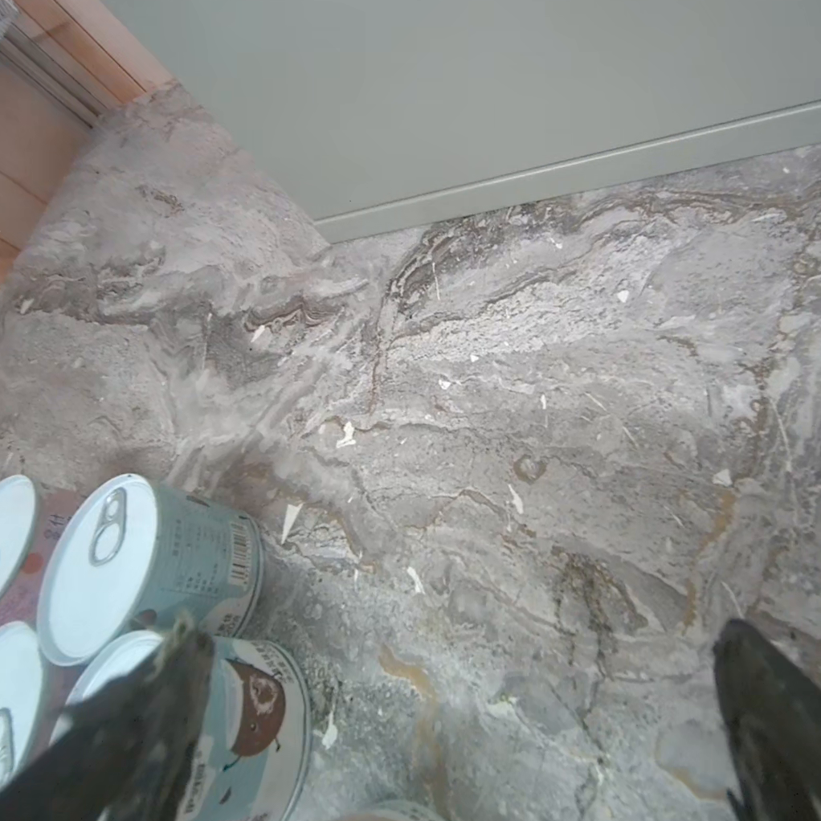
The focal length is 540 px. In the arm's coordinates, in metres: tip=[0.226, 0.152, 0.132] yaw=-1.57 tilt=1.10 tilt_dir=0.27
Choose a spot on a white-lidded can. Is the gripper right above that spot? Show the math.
White-lidded can: at (255, 730)
Going straight down, the gripper lands at: (614, 678)
Error right in the image ≈ -0.128 m
Error up in the image ≈ -0.014 m
Image right, in the arm's axes = (cos(yaw), sin(yaw)) = (cos(-1.57), sin(-1.57)) = (0.001, -1.000)
Image up, in the arm's axes = (-sin(yaw), cos(yaw)) = (1.000, 0.001)
Move = error right × image right + error up × image up = -0.128 × (0.001, -1.000) + (-0.014) × (1.000, 0.001) = (-0.014, 0.128) m
Goal = tip + move = (0.226, 0.152) + (-0.014, 0.128) = (0.212, 0.280) m
Length of the move = √((-0.014)² + 0.128²) = 0.129 m
Lined up (within 0.02 m)? 0.129 ≥ 0.02, so no
